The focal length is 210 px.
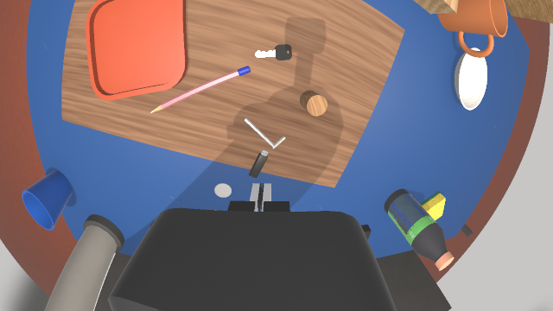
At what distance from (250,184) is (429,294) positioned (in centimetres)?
82.5

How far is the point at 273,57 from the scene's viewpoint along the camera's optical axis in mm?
214

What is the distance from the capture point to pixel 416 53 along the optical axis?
22.9cm

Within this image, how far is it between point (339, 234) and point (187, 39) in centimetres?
23.0

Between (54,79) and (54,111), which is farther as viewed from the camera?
(54,111)

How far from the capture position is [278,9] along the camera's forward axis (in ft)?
0.62

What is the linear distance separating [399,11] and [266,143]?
25.7 centimetres

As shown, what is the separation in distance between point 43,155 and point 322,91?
18.61 inches

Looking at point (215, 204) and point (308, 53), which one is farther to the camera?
point (215, 204)

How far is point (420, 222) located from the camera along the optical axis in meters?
0.27

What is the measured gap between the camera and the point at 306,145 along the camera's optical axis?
10.67 inches

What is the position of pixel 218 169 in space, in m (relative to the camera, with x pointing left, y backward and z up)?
(0.077, -0.269, -0.019)

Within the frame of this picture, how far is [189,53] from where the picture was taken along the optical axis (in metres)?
0.20

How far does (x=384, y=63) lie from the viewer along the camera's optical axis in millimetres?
232

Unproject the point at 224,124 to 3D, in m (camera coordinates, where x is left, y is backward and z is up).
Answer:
(0.062, -0.242, 0.036)

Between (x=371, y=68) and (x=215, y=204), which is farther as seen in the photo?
(x=215, y=204)

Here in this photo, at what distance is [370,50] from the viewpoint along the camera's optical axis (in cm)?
22.2

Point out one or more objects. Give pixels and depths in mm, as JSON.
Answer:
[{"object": "pencil", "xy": [203, 87], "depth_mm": 211}, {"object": "cylinder", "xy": [314, 103], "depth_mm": 215}, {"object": "tray", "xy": [136, 47], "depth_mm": 178}, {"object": "plug", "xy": [258, 163], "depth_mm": 266}, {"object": "hex key", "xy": [263, 136], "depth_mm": 252}, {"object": "coin", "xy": [223, 190], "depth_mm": 282}]
